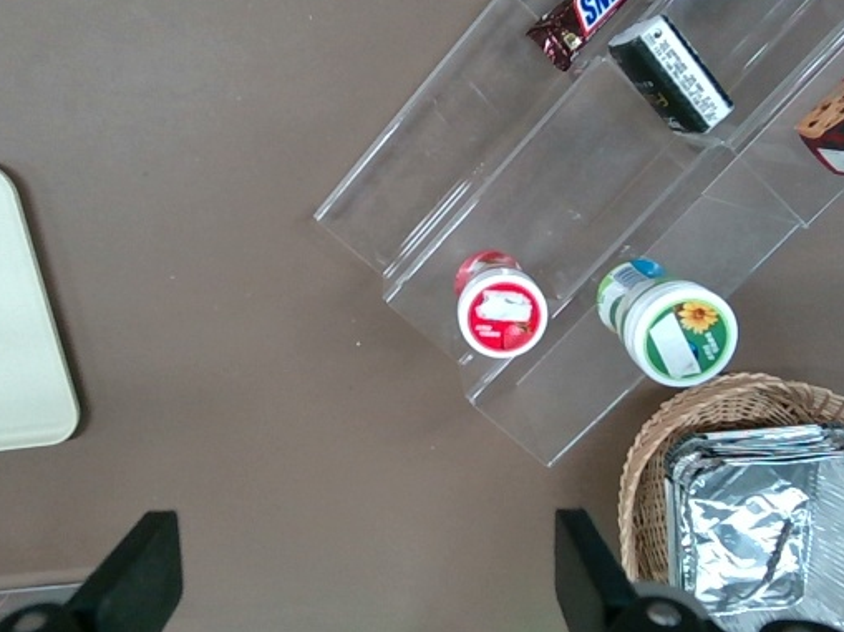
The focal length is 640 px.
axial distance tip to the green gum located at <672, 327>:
173mm
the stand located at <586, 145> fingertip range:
359mm
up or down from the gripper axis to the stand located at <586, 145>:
Up
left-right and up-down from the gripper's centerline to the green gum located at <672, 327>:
Right: 142mm, then up: 15mm
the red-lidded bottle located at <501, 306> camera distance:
388mm
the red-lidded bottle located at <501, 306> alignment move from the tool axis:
Right: 63mm, then up: 16mm
